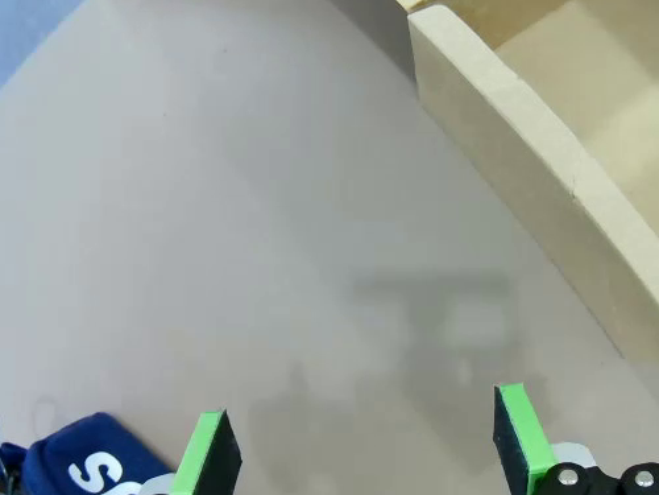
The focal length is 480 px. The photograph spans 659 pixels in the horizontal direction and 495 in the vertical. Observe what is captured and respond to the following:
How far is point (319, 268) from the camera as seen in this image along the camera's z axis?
25.9 cm

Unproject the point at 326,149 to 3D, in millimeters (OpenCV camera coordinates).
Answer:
(-2, -55, 268)

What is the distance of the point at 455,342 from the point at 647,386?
0.114 metres

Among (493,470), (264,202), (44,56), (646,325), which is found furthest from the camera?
(44,56)

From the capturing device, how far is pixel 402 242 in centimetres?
25.2

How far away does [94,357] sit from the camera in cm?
28.1

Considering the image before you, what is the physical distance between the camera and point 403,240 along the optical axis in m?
0.252

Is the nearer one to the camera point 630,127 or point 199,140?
point 630,127

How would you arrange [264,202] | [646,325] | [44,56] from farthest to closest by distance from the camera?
[44,56]
[264,202]
[646,325]

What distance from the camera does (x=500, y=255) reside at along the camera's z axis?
24.1 cm

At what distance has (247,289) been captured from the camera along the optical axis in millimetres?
265

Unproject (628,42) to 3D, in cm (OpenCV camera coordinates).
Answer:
(18.5, -13.1, 24.1)

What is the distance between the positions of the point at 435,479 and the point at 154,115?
280mm

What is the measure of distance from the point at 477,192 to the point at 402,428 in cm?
13.2

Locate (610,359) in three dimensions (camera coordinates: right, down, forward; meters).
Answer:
(0.150, 0.059, 0.220)

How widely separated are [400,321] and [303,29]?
18.8 centimetres

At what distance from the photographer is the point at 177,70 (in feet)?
0.979

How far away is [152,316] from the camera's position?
276 millimetres

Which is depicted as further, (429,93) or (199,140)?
(199,140)

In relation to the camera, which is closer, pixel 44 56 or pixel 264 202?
pixel 264 202

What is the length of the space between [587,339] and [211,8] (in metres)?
0.317

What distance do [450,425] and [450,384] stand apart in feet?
0.072

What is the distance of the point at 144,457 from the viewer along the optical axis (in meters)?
0.254
